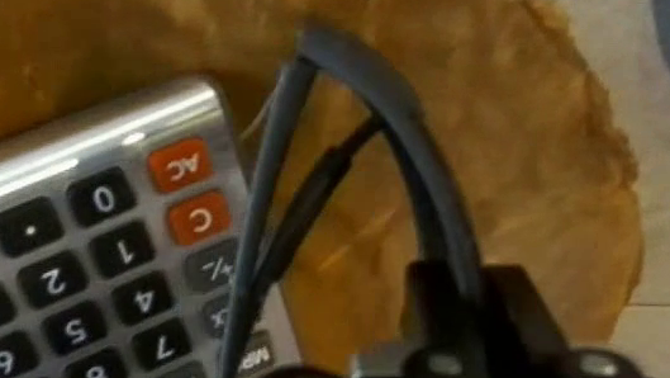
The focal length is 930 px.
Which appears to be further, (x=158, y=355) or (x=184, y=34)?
(x=158, y=355)

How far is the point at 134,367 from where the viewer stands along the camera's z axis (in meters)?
0.244

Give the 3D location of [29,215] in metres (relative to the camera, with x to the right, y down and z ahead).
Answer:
(-0.072, 0.006, 0.215)

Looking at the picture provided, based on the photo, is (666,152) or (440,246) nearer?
(440,246)

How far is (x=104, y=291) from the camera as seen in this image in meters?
0.232

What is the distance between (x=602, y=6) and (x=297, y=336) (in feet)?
0.405

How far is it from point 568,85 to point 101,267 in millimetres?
119

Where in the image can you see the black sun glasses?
(408, 114)

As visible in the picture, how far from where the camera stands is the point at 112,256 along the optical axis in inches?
9.00

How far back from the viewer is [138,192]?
227mm

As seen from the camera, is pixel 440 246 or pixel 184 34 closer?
pixel 440 246

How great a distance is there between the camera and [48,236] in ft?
0.717

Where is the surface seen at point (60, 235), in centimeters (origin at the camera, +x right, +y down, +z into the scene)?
(-6.6, 1.1, 22.0)

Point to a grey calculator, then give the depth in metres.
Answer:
(41, 297), 0.223 metres

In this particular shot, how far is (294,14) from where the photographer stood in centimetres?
21.8

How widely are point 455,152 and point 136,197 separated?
7.9 cm

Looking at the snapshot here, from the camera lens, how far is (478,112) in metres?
0.222

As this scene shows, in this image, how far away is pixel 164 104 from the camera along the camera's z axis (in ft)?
0.737
